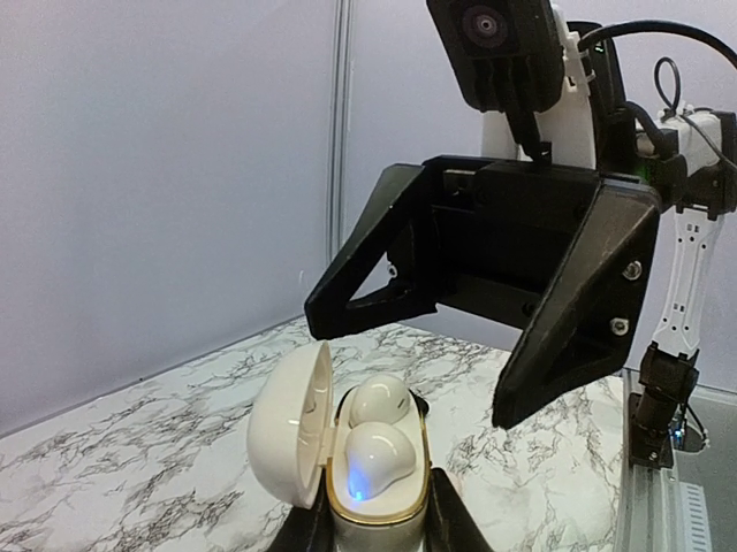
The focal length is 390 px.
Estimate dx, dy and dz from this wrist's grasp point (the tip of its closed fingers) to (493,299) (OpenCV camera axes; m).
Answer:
(0.049, -0.046, 0.068)

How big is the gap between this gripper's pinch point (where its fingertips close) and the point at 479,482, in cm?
37.8

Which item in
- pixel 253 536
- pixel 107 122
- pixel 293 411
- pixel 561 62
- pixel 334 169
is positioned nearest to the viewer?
pixel 293 411

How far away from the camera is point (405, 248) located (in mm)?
160

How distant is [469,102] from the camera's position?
0.132 metres

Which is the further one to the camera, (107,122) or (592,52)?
(107,122)

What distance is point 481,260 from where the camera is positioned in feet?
0.535

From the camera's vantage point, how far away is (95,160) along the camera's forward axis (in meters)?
0.467

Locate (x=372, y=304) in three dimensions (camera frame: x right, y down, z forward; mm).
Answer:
(-1, 7, 140)

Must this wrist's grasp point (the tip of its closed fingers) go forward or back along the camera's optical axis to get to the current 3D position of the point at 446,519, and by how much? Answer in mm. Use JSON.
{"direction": "back", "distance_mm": 26}

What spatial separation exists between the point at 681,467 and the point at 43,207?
3.183 ft

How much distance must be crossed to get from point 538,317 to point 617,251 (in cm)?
3.2

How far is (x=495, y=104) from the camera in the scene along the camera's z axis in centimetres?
12.5

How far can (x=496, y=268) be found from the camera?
0.523 ft

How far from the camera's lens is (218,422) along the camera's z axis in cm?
49.0

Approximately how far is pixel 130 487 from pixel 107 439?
0.108m

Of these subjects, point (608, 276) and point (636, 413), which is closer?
point (608, 276)

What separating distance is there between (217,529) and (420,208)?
0.368m

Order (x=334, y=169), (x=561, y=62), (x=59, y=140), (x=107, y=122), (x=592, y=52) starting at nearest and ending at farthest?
(x=561, y=62) < (x=592, y=52) < (x=59, y=140) < (x=107, y=122) < (x=334, y=169)

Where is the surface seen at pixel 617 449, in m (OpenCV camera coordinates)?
(0.336, 0.230, 0.435)

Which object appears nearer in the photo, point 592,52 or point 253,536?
point 592,52

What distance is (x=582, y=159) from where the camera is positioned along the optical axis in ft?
0.468

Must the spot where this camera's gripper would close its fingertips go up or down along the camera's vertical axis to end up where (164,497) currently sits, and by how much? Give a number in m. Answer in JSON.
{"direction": "down", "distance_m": 0.185}

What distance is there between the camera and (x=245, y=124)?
0.702 metres

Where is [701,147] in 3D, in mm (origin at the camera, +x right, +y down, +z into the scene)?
(342, -143, 291)

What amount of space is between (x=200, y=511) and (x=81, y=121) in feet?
1.821

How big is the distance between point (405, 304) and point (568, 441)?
1.491 feet
